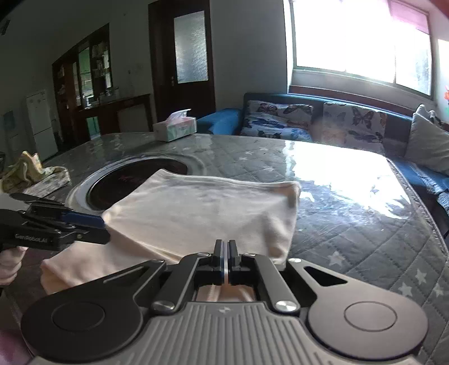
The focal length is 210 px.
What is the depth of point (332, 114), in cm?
152.2
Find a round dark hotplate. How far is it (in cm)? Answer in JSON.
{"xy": [111, 188], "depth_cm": 39.7}
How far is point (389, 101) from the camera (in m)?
1.741
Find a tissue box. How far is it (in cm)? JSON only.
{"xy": [167, 131], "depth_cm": 60.7}
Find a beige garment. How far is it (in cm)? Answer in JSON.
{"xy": [175, 216], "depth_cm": 29.2}
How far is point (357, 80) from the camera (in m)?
1.830
